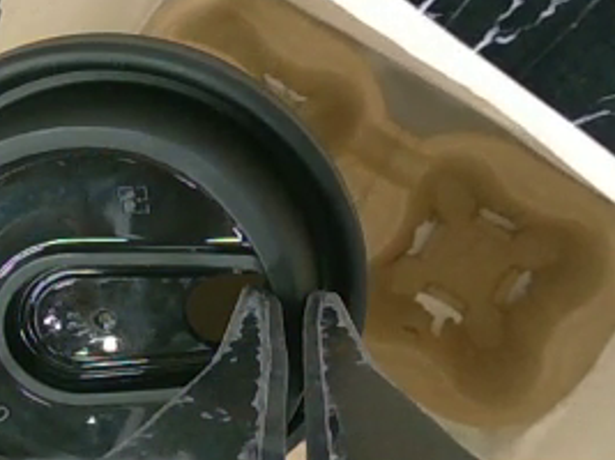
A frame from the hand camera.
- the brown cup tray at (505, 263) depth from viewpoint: 15.4in.
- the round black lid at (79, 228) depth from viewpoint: 5.6in.
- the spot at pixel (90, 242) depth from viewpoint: 5.6in.
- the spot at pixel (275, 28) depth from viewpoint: 13.8in.
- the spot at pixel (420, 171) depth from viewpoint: 13.8in.
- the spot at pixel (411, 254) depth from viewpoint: 15.4in.
